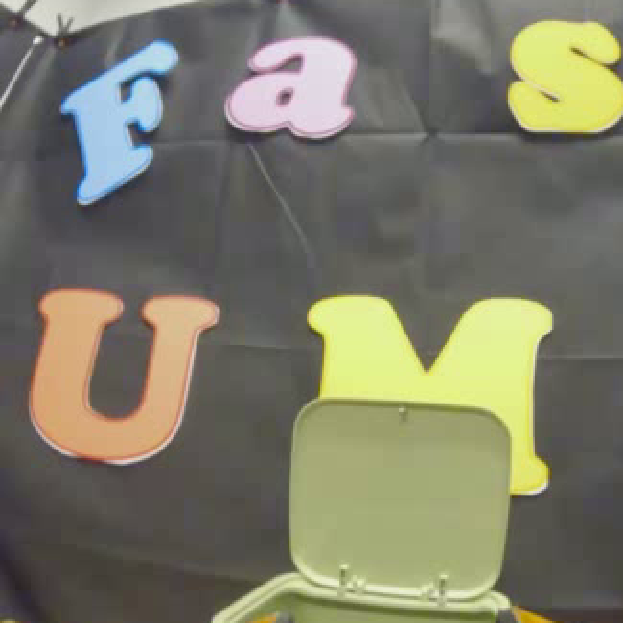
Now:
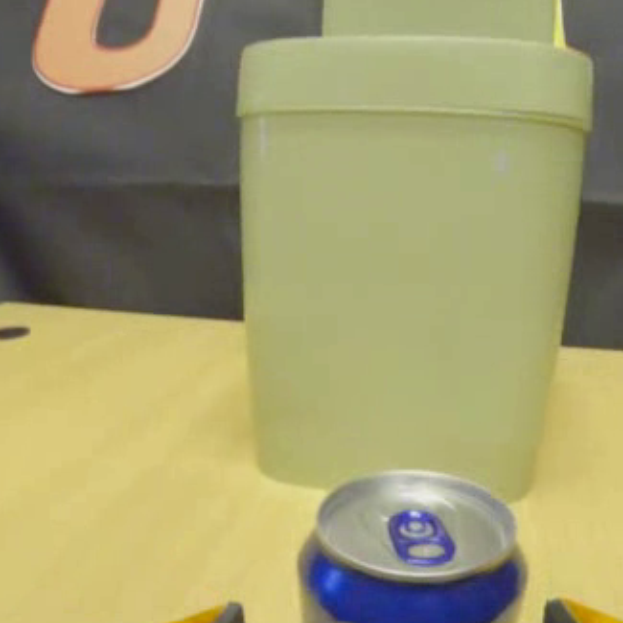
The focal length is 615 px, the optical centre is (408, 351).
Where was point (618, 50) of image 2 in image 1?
[585, 460]
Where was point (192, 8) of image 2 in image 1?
[179, 386]
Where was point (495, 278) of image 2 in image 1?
out of view
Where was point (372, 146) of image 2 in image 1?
out of view
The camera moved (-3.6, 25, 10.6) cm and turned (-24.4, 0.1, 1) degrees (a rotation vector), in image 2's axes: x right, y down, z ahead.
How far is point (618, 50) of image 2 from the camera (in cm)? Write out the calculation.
In image 1: (585, 460)
Lens distortion: too large to triangulate
Estimated depth ≈ 66.2 cm
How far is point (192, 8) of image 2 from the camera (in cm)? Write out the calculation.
In image 1: (179, 386)
Lens distortion: too large to triangulate
Estimated depth ≈ 70.1 cm
